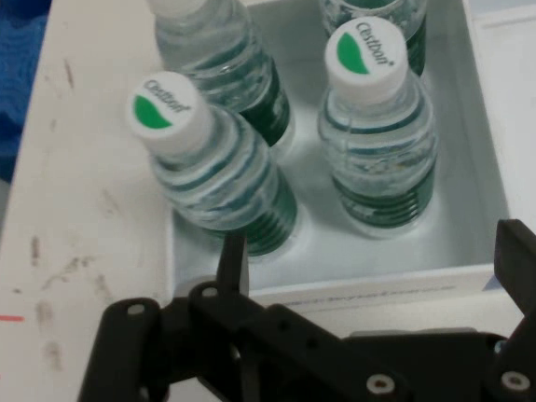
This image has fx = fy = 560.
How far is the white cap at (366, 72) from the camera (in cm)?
22.8
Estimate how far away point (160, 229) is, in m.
0.426
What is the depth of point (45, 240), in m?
0.442
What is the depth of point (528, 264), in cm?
15.8
